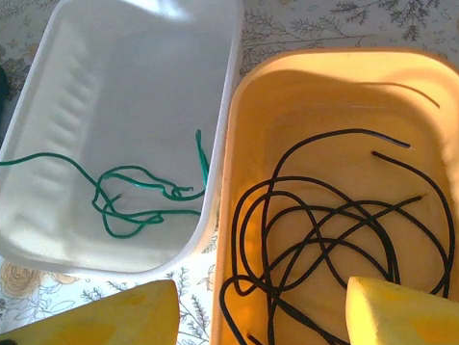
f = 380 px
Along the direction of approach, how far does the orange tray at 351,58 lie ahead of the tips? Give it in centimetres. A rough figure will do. 20 cm
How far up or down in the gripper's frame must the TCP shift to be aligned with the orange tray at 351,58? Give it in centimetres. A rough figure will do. 2 cm up
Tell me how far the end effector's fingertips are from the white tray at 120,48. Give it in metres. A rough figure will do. 0.33 m
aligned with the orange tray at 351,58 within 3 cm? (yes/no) no
